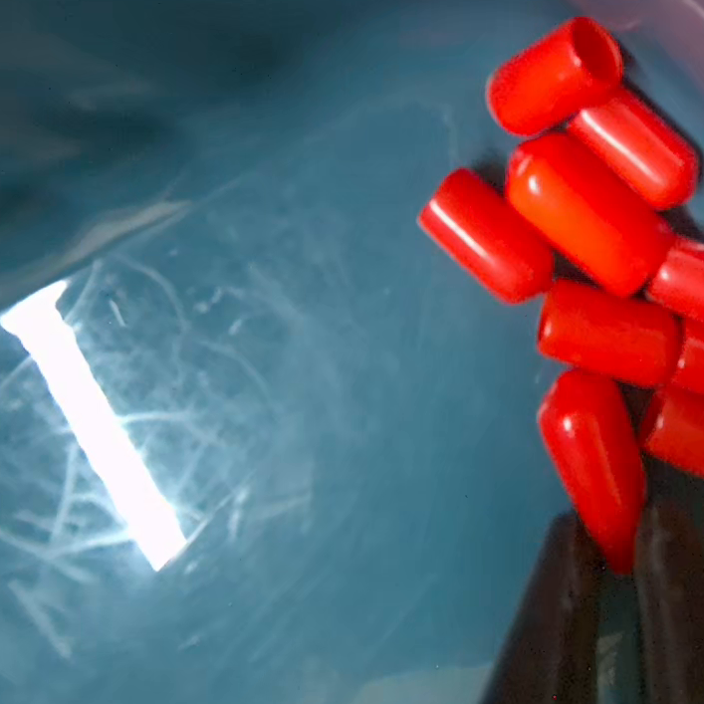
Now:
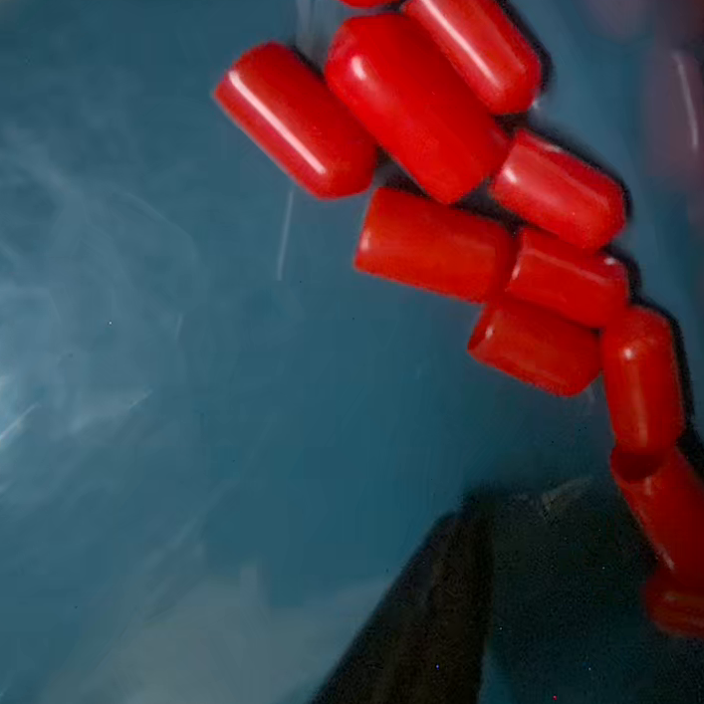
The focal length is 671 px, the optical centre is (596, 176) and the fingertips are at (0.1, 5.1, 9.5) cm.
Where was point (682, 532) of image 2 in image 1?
out of view
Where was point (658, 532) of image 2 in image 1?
out of view
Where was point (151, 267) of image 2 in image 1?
[362, 380]
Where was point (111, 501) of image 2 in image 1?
[334, 595]
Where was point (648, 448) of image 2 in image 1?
out of view
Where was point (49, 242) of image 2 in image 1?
[283, 363]
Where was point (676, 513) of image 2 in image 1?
out of view
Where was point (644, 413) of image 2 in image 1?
out of view
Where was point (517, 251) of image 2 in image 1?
[681, 343]
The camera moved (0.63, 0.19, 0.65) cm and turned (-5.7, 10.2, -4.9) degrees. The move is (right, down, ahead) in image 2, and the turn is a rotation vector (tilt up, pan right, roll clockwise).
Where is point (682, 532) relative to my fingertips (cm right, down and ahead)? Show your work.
Match in image 1: out of view, so can't triangulate
Depth ≈ 10.7 cm
Right of the camera ≈ 1.4 cm
Down from the camera ≈ 5.3 cm
Offset = (right, down, depth) − fingertips = (1.4, 5.3, 10.7) − (0.1, 5.1, 9.5) = (1.3, 0.2, 1.2) cm
Between the fingers? maybe
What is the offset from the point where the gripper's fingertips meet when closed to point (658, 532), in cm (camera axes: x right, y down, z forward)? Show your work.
Match in image 1: out of view, so can't triangulate
Depth ≈ 10.7 cm
Right of the camera ≈ 1.0 cm
Down from the camera ≈ 5.3 cm
Offset = (right, down, depth) − fingertips = (1.0, 5.3, 10.7) − (0.1, 5.1, 9.5) = (0.9, 0.2, 1.2) cm
Between the fingers? maybe
